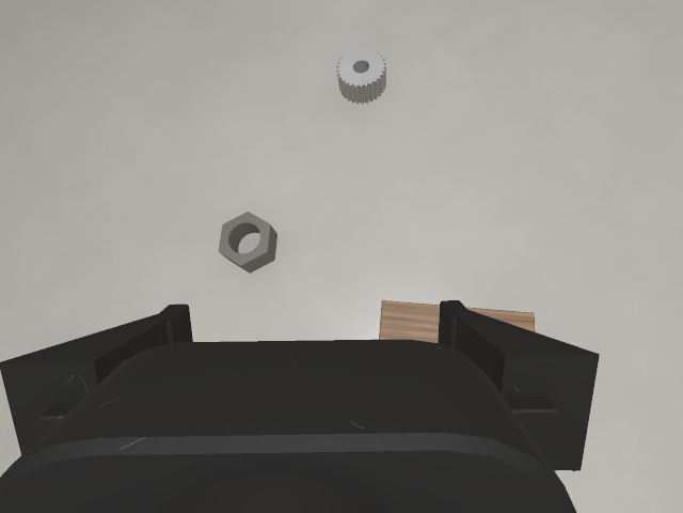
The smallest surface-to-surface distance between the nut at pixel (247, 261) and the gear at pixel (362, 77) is 9.2 cm.
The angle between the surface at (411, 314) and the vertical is 90°.
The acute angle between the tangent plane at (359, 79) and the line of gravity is 89°.
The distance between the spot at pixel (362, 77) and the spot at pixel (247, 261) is 12.2 cm.
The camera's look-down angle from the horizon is 70°.
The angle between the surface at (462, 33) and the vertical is 90°.
